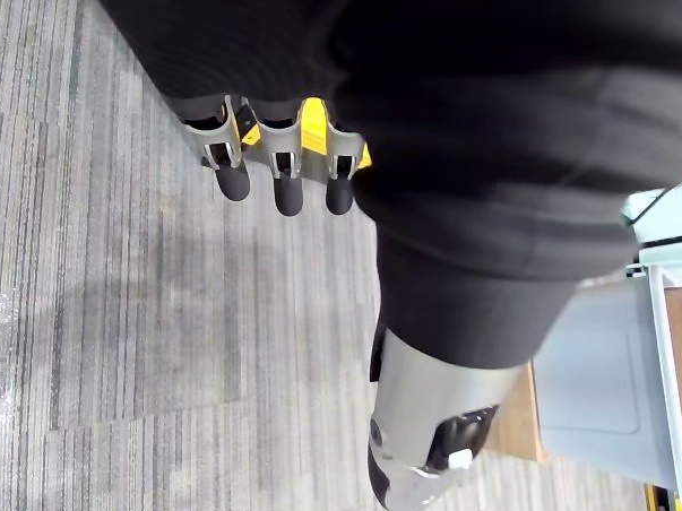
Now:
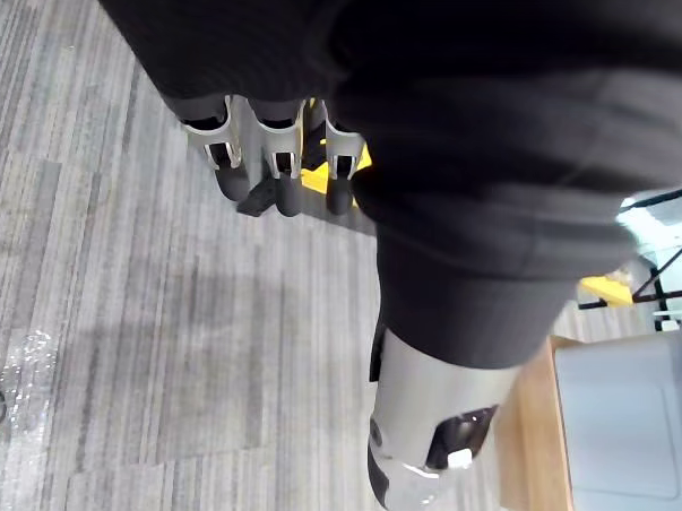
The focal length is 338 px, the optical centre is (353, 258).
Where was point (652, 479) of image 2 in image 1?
[613, 416]
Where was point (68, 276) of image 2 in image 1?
[21, 234]
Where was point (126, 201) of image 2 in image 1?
[78, 154]
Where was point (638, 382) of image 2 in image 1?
[604, 328]
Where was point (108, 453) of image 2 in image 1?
[82, 411]
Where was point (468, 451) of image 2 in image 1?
on the gripper
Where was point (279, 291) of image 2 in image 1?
[252, 248]
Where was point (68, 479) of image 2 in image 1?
[44, 437]
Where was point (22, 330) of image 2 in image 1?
out of view
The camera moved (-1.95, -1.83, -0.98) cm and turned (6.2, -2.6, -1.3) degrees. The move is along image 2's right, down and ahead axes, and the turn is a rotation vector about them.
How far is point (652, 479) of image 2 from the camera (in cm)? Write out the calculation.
In image 1: (613, 416)
Lens distortion: small
Corrected for the turn = (613, 416) rotated by (-6.2, 2.6, 1.3) degrees = (651, 477)
Shift in y = 477 - 479 = -2 px, too small to triangulate
Depth ~ 80.9 cm
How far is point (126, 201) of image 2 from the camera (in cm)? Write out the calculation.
In image 1: (78, 154)
Lens distortion: small
Corrected for the turn = (78, 154) rotated by (-6.2, 2.6, 1.3) degrees = (111, 190)
Shift in x = 111 - 126 = -15 px
Pixels from centre = 111 - 353 = -242 px
Depth = (focal length * move right - pixels from centre * move ahead) / shift = (338 * (-1.95) - (-242) * (-0.98)) / (-15) = (-659.1 - 237.16) / (-15) = -896.26 / (-15) = 59.8 cm
